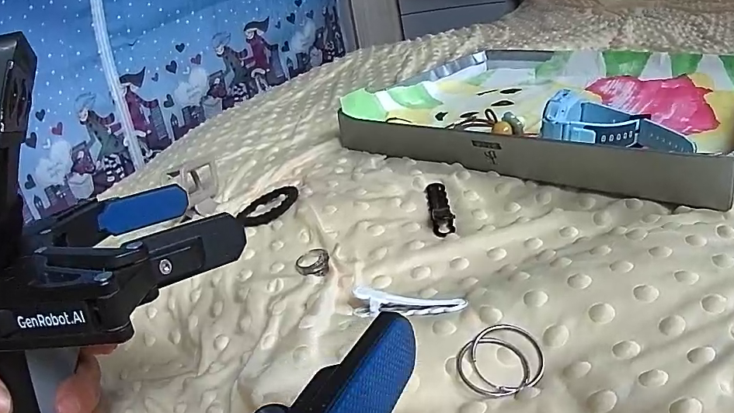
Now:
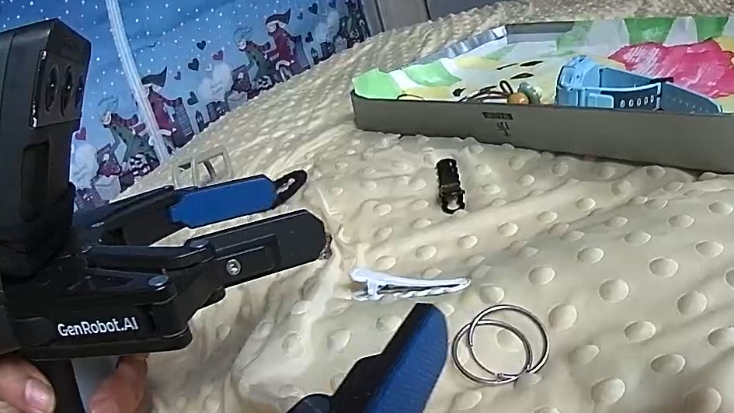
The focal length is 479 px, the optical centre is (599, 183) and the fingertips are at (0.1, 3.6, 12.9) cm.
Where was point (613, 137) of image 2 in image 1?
[595, 170]
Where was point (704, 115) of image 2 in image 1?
[681, 154]
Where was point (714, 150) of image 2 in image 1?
[689, 186]
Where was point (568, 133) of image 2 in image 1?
[552, 165]
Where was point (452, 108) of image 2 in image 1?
[440, 134]
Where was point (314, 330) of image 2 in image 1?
[321, 344]
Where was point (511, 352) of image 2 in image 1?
[510, 367]
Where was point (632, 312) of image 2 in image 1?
[619, 333]
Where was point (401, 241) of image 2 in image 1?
[397, 261]
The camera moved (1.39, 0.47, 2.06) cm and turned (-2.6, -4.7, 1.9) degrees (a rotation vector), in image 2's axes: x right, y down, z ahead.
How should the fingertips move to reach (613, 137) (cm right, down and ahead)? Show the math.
In image 1: (595, 170)
Lens distortion: small
Corrected for the turn = (595, 170) rotated by (2.6, 4.7, -1.9) degrees = (634, 148)
Disparity in x = 634 − 613 = 21 px
Pixels from centre = 634 − 599 = 35 px
Depth = (focal length × move right − pixels from centre × move ahead) ÷ disparity = (479 × 1.39 − 35 × 2.06) ÷ 21 = (665.81 − 72.1) ÷ 21 = 593.71 ÷ 21 = 28.3 cm
Right of the camera = (x − centre x) × depth ÷ focal length = (613 − 599) × 28.3 ÷ 479 = 0.8 cm
Down from the camera = (y − centre y) × depth ÷ focal length = (137 − 183) × 28.3 ÷ 479 = -2.7 cm
Offset = (right, down, depth) − fingertips = (0.8, -2.7, 28.3) − (0.1, 3.6, 12.9) = (0.7, -6.3, 15.4) cm
Would the fingertips close on that exact spot? no
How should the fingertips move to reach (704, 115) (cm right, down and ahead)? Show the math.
In image 1: (681, 154)
Lens distortion: small
Corrected for the turn = (681, 154) rotated by (2.6, 4.7, -1.9) degrees = (721, 128)
Disparity in x = 721 − 704 = 17 px
Pixels from centre = 721 − 599 = 122 px
Depth = (focal length × move right − pixels from centre × move ahead) ÷ disparity = (479 × 1.39 − 122 × 2.06) ÷ 17 = (665.81 − 251.32) ÷ 17 = 414.49 ÷ 17 = 24.4 cm
Right of the camera ≈ 5.5 cm
Down from the camera ≈ -3.6 cm
Offset = (right, down, depth) − fingertips = (5.5, -3.6, 24.4) − (0.1, 3.6, 12.9) = (5.4, -7.2, 11.5) cm
Would the fingertips close on that exact spot? no
